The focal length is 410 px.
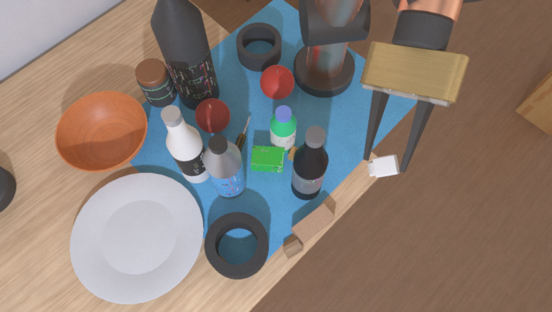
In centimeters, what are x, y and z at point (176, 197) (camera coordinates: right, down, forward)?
(-19.4, 8.2, 80.6)

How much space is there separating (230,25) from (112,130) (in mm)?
1225

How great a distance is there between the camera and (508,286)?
1468 mm

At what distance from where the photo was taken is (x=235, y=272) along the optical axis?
714 mm

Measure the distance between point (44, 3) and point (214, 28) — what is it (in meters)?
0.370

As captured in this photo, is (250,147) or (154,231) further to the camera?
(250,147)

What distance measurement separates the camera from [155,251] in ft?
2.532

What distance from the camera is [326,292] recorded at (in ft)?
4.800

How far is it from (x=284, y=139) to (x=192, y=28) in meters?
0.263

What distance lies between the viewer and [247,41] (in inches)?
37.66

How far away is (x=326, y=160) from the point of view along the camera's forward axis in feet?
2.256

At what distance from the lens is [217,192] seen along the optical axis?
0.799 meters

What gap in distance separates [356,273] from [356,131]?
2.578 feet

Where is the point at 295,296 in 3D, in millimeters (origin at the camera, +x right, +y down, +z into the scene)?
(70, 497, 1458)

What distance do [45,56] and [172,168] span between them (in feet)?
1.415

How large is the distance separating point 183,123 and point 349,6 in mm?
327

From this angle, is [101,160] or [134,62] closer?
[101,160]

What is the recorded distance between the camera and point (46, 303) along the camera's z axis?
29.14 inches

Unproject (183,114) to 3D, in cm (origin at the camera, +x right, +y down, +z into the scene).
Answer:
(-20.0, -9.1, 89.6)

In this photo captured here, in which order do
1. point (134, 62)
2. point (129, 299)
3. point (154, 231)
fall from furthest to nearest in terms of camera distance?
point (134, 62) → point (154, 231) → point (129, 299)

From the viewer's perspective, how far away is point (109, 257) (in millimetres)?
768

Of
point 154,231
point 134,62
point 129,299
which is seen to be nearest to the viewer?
point 129,299

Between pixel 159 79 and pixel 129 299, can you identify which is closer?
pixel 129 299
